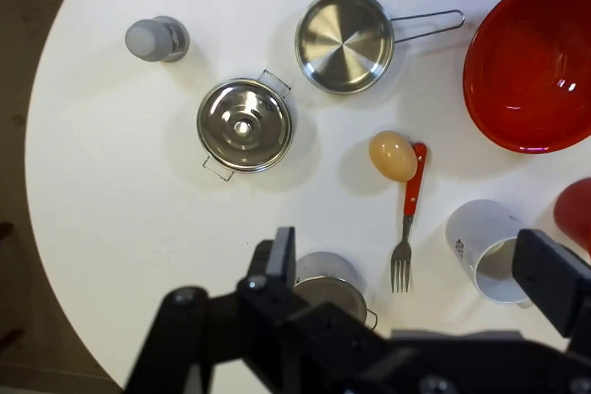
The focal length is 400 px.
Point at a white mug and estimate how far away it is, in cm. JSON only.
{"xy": [477, 235], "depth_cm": 42.9}
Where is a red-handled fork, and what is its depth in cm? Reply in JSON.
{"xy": [413, 191], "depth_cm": 47.2}
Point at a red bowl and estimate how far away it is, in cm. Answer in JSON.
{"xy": [545, 71], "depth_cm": 43.0}
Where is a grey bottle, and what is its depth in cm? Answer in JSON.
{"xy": [155, 39], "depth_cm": 36.7}
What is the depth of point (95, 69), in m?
0.44
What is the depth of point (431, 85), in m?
0.44
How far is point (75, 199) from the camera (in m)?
0.49
